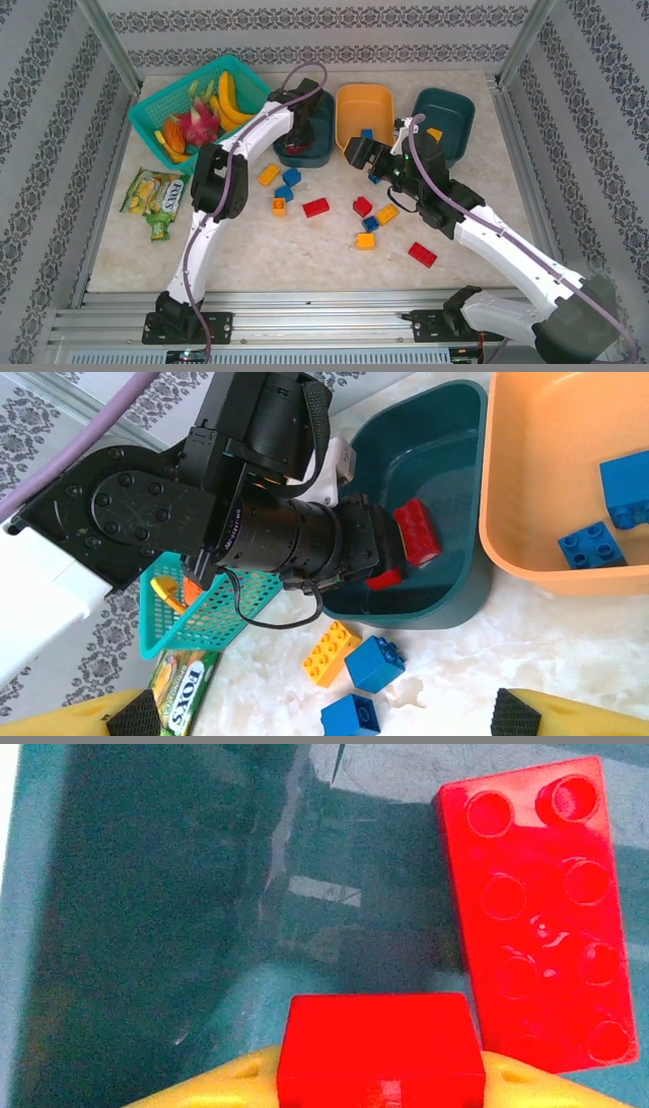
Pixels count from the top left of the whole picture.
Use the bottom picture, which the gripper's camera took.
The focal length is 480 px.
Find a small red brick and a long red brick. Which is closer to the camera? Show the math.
Small red brick: pixel (375, 1076), depth ≈ 6.9 cm
Long red brick: pixel (539, 930), depth ≈ 9.6 cm
Comparison: 6.9 < 9.6
Closer: small red brick
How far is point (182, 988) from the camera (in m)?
0.092
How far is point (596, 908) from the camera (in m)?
0.095
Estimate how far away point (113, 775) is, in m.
0.061
